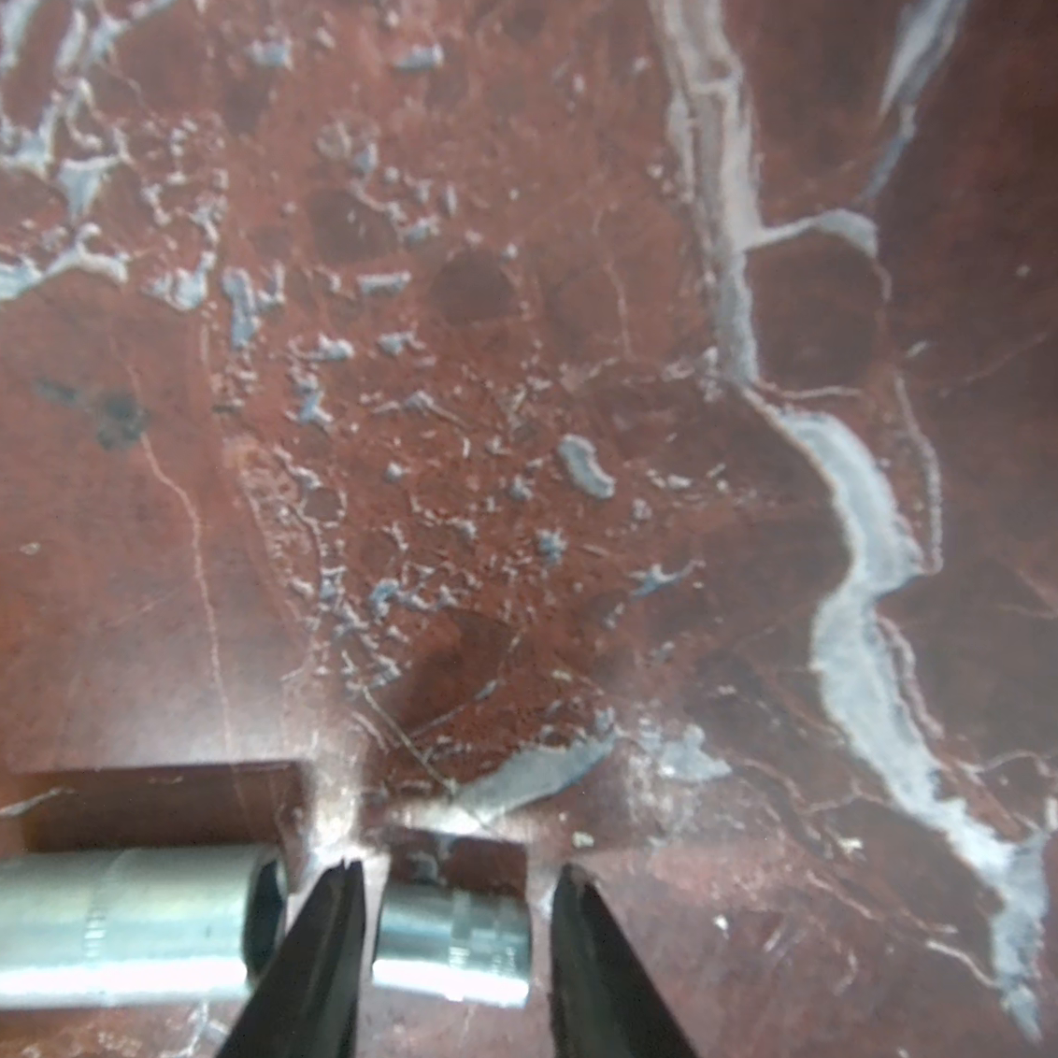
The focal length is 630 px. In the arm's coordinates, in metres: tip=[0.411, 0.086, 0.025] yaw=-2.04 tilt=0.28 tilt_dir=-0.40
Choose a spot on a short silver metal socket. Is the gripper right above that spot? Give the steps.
Short silver metal socket: pixel (450, 944)
Spot straight below the gripper: (453, 898)
Offset right in the image ≈ -0.001 m
Offset up in the image ≈ -0.005 m
Image right, in the arm's axes = (cos(yaw), sin(yaw)) = (cos(-2.04), sin(-2.04)) = (-0.452, -0.892)
Image up, in the arm's axes = (-sin(yaw), cos(yaw)) = (0.892, -0.452)
Move = offset right · image right + offset up · image up = -0.001 · (-0.452, -0.892) + (-0.005) · (0.892, -0.452) = (-0.004, 0.003) m
New position = tip + move = (0.411, 0.086) + (-0.004, 0.003) = (0.407, 0.089) m
Distance to move = √((-0.004)² + 0.003²) = 0.005 m
Lined up (within 0.02 m)? 0.005 < 0.02, so yes
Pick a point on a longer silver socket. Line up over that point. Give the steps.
Longer silver socket: pixel (102, 935)
Spot straight below the gripper: (453, 898)
Offset right in the image ≈ -0.051 m
Offset up in the image ≈ -0.003 m
Image right, in the arm's axes = (cos(yaw), sin(yaw)) = (cos(-2.04), sin(-2.04)) = (-0.452, -0.892)
Image up, in the arm's axes = (-sin(yaw), cos(yaw)) = (0.892, -0.452)
Move = offset right · image right + offset up · image up = -0.051 · (-0.452, -0.892) + (-0.003) · (0.892, -0.452) = (0.020, 0.047) m
New position = tip + move = (0.411, 0.086) + (0.020, 0.047) = (0.431, 0.133) m
Distance to move = √(0.020² + 0.047²) = 0.051 m
Already lined up (within 0.02 m)? 0.051 ≥ 0.02, so no
